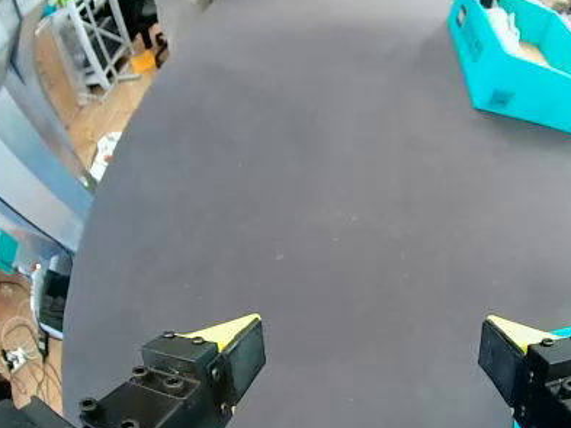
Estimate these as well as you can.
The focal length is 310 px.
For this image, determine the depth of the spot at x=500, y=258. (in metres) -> 0.339 metres
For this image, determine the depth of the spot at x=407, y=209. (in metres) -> 0.387 metres
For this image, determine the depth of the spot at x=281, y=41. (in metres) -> 0.577 metres
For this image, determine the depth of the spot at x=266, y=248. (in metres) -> 0.385 metres
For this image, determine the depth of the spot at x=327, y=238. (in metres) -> 0.382 metres
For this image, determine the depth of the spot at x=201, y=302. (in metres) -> 0.364 metres
